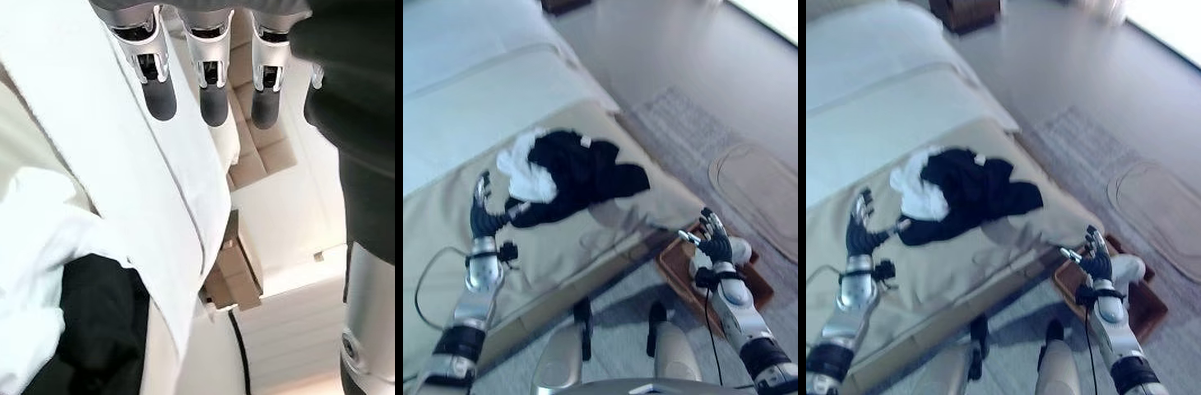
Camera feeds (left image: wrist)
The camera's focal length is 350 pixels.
* **farther one between the spot at pixel (34,377) and the spot at pixel (116,148):** The spot at pixel (116,148).
* **the spot at pixel (282,65) camera range:** 5.5 in.
* **camera range to the spot at pixel (63,74):** 23.1 in.
* **the spot at pixel (0,337) distance from lens:** 10.0 in.
